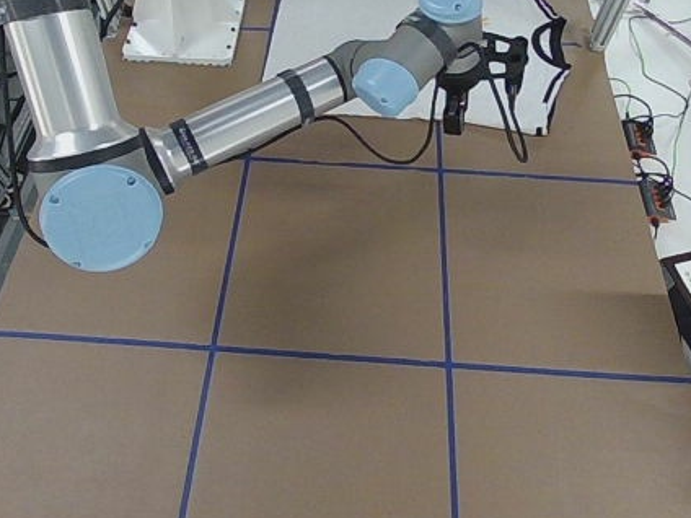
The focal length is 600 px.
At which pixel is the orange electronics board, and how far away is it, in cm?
(641, 139), 138.0 cm
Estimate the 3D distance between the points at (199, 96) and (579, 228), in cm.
84.4
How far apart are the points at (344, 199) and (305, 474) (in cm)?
50.2
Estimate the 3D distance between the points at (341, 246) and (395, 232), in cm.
10.8
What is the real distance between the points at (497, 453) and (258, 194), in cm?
62.4
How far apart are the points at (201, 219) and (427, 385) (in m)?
0.52
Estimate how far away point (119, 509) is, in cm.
88.3
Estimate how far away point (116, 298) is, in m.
1.07
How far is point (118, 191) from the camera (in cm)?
60.1
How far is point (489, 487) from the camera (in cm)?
90.2
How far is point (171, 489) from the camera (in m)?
0.90
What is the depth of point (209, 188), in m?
1.22
